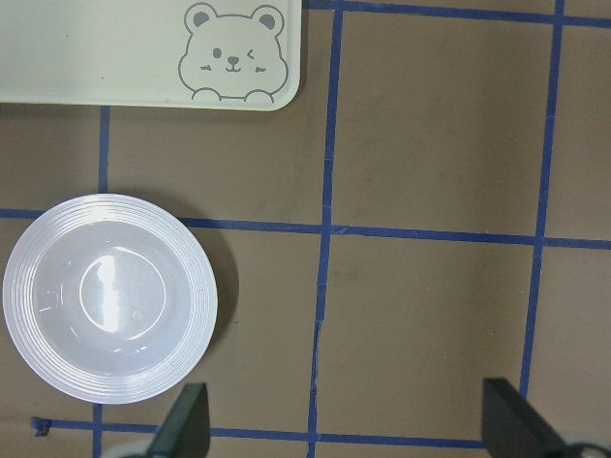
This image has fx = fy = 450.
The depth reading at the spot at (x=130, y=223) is 46.9 cm.
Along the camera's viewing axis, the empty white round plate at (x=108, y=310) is 49.9 cm out.
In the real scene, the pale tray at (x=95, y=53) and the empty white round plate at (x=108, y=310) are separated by 27.8 cm, point to point.
